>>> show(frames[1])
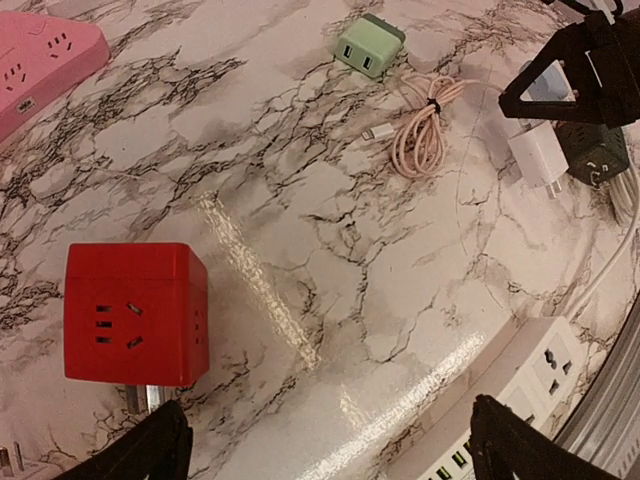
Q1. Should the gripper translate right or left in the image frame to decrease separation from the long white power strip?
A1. right

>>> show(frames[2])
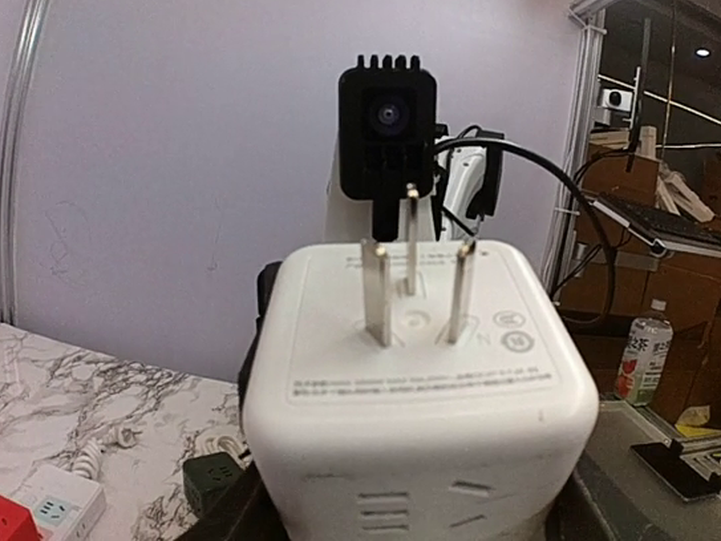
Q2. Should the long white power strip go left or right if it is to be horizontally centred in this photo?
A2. right

